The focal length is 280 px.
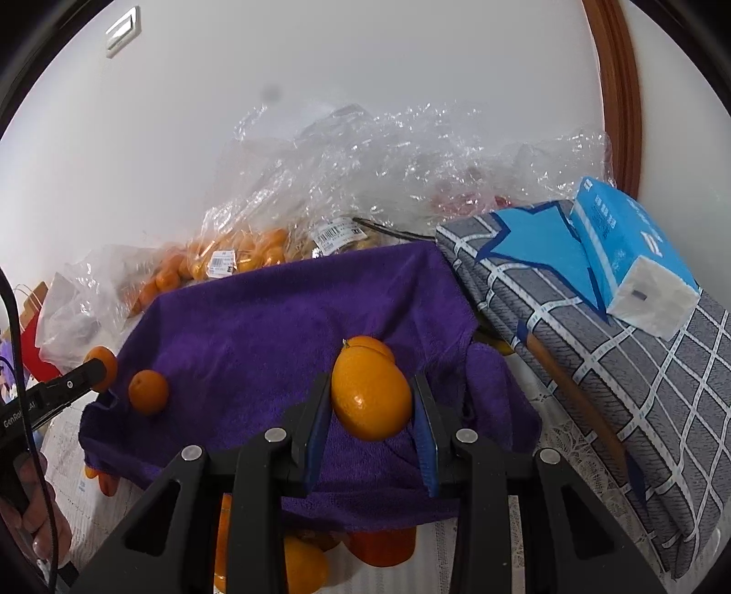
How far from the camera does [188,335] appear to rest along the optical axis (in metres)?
0.256

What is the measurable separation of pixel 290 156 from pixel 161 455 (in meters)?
0.367

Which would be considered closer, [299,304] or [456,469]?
[456,469]

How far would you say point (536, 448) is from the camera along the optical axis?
12.5 centimetres

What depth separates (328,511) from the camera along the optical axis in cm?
9.8

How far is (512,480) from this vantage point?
0.062 m

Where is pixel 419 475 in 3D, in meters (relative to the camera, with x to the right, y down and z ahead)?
(0.025, 0.084, 0.124)

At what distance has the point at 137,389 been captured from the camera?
0.545 ft

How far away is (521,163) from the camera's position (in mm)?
316

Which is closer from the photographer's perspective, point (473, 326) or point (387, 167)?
point (473, 326)

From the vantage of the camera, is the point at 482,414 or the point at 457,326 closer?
the point at 482,414

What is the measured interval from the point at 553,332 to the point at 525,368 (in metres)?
0.046

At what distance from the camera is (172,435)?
0.164 metres

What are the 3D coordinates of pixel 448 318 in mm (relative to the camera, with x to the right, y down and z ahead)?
(50, 5, 179)

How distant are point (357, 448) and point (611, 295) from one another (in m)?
0.197

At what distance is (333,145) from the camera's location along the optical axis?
31.5cm

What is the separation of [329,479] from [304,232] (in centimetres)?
25.8

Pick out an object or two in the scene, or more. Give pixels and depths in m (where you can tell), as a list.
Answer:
- towel [274,329]: 0.237 m
- grey checked cushion [616,366]
- blue tissue pack [634,270]
- oval orange [371,400]: 0.104 m
